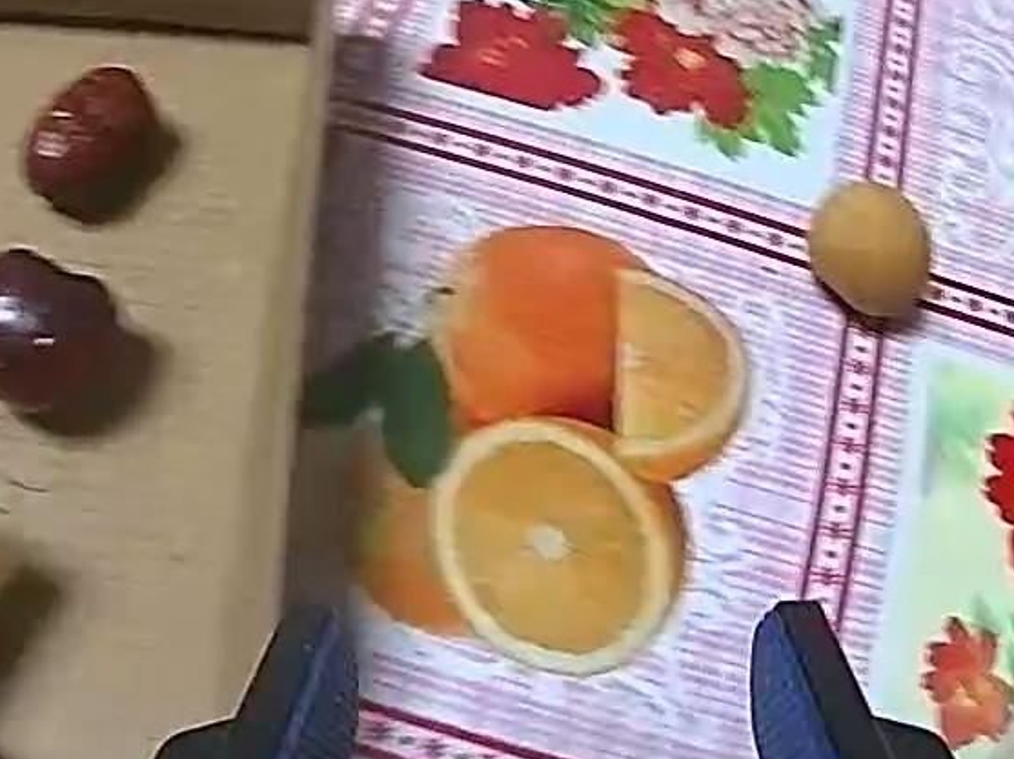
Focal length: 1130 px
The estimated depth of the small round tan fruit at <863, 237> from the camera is 218 millimeters.
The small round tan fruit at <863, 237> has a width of 27 millimeters.
